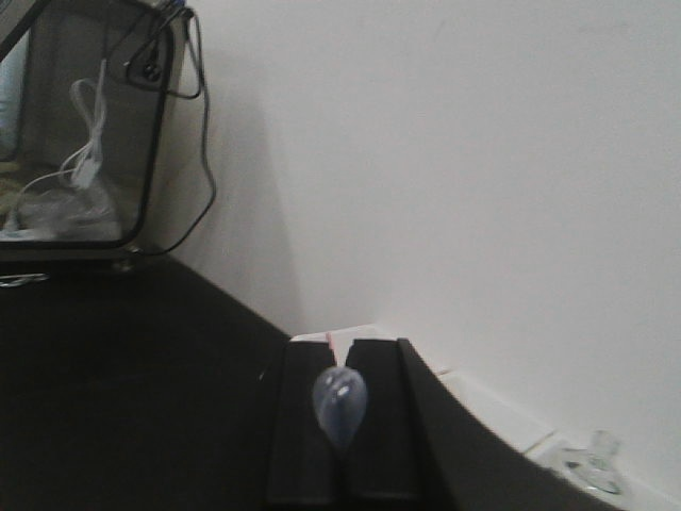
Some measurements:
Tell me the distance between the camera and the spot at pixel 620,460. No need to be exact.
650 millimeters

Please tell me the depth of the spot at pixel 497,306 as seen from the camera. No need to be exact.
762 millimeters

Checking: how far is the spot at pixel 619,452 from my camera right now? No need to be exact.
651 millimeters

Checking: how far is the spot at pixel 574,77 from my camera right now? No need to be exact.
706 millimeters

